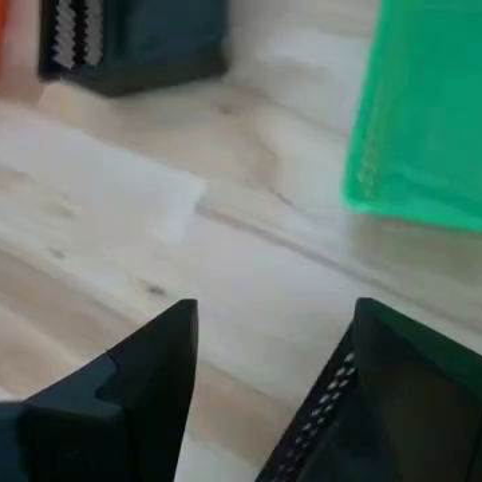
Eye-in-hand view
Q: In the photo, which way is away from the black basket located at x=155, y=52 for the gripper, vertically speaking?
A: Down.
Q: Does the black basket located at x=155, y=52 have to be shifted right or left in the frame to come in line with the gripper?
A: Right.
